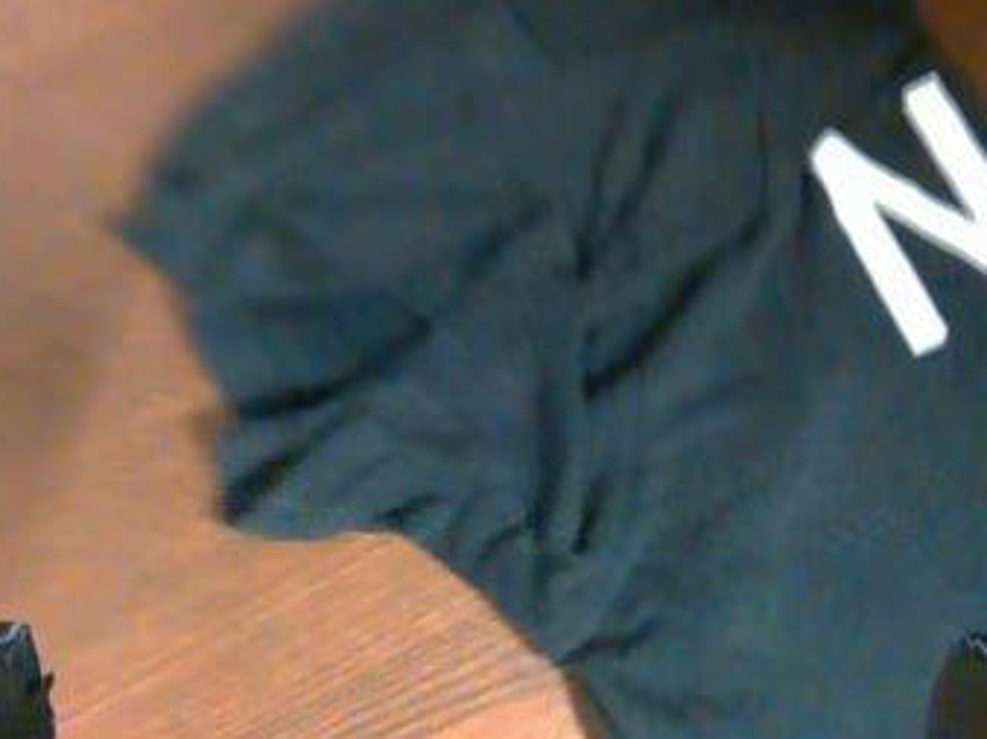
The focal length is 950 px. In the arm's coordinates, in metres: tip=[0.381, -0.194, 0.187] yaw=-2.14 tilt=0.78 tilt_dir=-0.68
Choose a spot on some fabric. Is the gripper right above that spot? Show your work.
Fabric: pixel (661, 328)
Going straight down, the gripper lands at: (418, 674)
Error right in the picture: about 0.079 m
Error up in the picture: about 0.111 m
Picture right, in the arm's axes = (cos(yaw), sin(yaw)) = (cos(-2.14), sin(-2.14)) = (-0.539, -0.842)
Picture up, in the arm's axes = (-sin(yaw), cos(yaw)) = (0.842, -0.539)
Move = error right * picture right + error up * picture up = 0.079 * (-0.539, -0.842) + 0.111 * (0.842, -0.539) = (0.051, -0.126) m
Goal = tip + move = (0.381, -0.194) + (0.051, -0.126) = (0.432, -0.320) m
Distance to move = sqrt(0.051^2 + (-0.126)^2) = 0.136 m
Lined up (within 0.02 m)? 0.136 >= 0.02, so no
